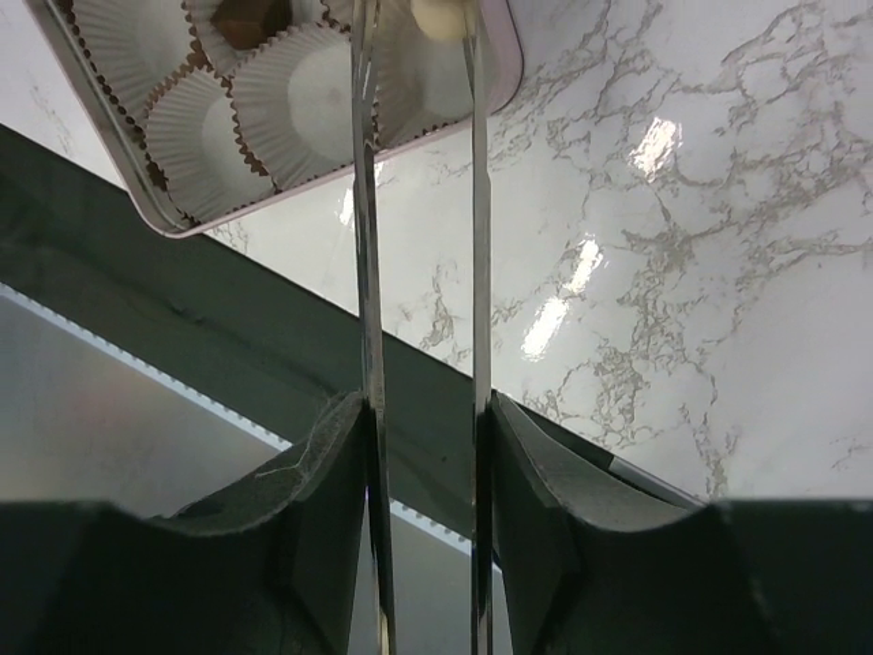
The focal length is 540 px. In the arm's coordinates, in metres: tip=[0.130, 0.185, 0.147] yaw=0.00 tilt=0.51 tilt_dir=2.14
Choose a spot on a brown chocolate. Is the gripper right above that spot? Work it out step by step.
Brown chocolate: pixel (247, 23)
Going straight down, the gripper lands at: (508, 256)
Offset right in the picture ≈ -0.110 m
Offset up in the picture ≈ 0.103 m
Picture right, in the arm's axes = (cos(yaw), sin(yaw)) = (cos(0.00), sin(0.00)) = (1.000, 0.000)
Picture up, in the arm's axes = (-sin(yaw), cos(yaw)) = (0.000, 1.000)
Move = offset right * picture right + offset up * picture up = -0.110 * (1.000, 0.000) + 0.103 * (0.000, 1.000) = (-0.110, 0.103) m
Goal = tip + move = (0.130, 0.185) + (-0.110, 0.103) = (0.020, 0.288) m
Length of the move = sqrt((-0.110)^2 + 0.103^2) = 0.151 m
Lined up (within 0.02 m)? 0.151 >= 0.02, so no
